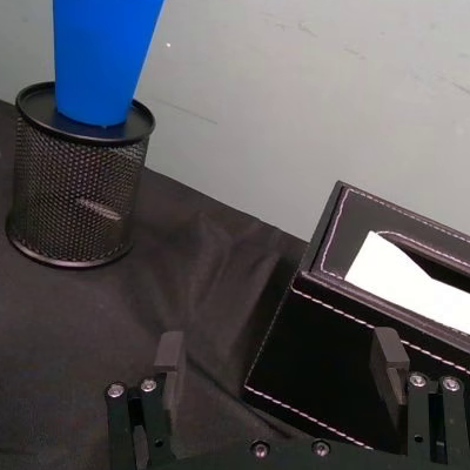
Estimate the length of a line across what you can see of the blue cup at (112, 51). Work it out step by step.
Actual span ≈ 5.1 cm
Endpoints: (54, 33), (144, 61)
Span in pixels = √((144 - 54)² + (61 - 33)²) = 94 px
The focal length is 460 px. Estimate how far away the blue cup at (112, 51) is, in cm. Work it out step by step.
Distance from the camera = focal length · actual span / span in pixels = 460 · 5.1 / 94 = 25.0 cm
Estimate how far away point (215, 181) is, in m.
0.784
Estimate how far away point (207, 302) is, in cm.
31.4
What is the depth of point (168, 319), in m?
0.291
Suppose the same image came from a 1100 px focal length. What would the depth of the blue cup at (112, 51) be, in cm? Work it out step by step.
Distance from the camera = focal length · actual span / span in pixels = 1100 · 5.1 / 94 = 59.7 cm
